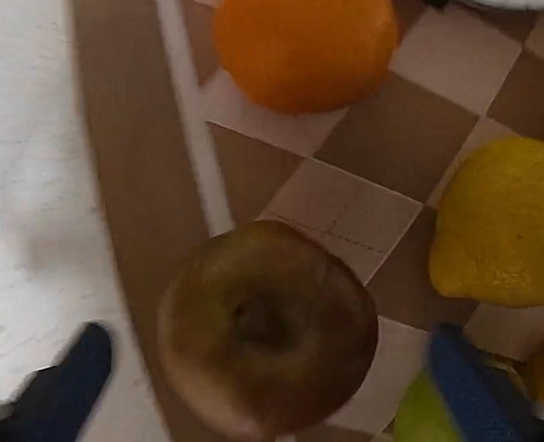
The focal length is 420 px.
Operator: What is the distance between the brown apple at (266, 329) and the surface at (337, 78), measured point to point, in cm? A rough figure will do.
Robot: Roughly 8 cm.
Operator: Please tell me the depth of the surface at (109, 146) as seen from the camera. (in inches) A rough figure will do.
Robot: Roughly 6 in.
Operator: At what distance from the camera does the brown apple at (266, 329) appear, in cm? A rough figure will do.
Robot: Looks like 11 cm.
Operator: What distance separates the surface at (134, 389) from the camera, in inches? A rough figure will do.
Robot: Estimated at 6 in.
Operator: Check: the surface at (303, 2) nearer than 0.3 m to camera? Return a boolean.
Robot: True
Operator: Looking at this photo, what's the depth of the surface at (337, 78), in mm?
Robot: The depth is 120 mm.
